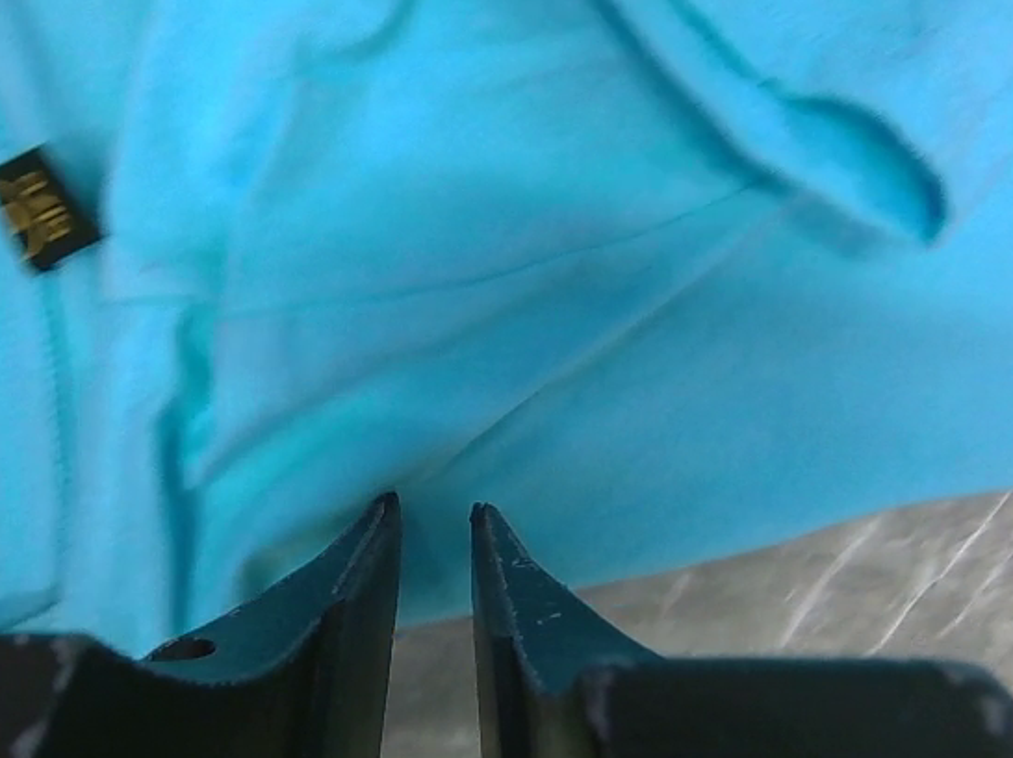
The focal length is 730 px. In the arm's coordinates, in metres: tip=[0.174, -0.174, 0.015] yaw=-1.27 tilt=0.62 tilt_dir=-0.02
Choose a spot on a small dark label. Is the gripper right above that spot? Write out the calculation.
Small dark label: at (51, 230)
Going straight down, the gripper lands at: (430, 507)
Error right in the image ≈ -0.064 m
Error up in the image ≈ 0.057 m
Image right, in the arm's axes = (cos(yaw), sin(yaw)) = (cos(-1.27), sin(-1.27)) = (0.296, -0.955)
Image up, in the arm's axes = (-sin(yaw), cos(yaw)) = (0.955, 0.296)
Move = error right * image right + error up * image up = -0.064 * (0.296, -0.955) + 0.057 * (0.955, 0.296) = (0.035, 0.078) m
Target = tip + move = (0.174, -0.174) + (0.035, 0.078) = (0.209, -0.096) m
Distance to move = sqrt(0.035^2 + 0.078^2) = 0.085 m
Lined up (within 0.02 m)? 0.085 >= 0.02, so no
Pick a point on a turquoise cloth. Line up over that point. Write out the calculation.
Turquoise cloth: at (665, 269)
Going straight down, the gripper lands at: (430, 507)
Error right in the image ≈ 0.045 m
Error up in the image ≈ 0.050 m
Image right, in the arm's axes = (cos(yaw), sin(yaw)) = (cos(-1.27), sin(-1.27)) = (0.296, -0.955)
Image up, in the arm's axes = (-sin(yaw), cos(yaw)) = (0.955, 0.296)
Move = error right * image right + error up * image up = 0.045 * (0.296, -0.955) + 0.050 * (0.955, 0.296) = (0.061, -0.028) m
Target = tip + move = (0.174, -0.174) + (0.061, -0.028) = (0.235, -0.202) m
Distance to move = sqrt(0.061^2 + (-0.028)^2) = 0.067 m
Lined up to begin with (within 0.02 m)? 0.067 >= 0.02, so no
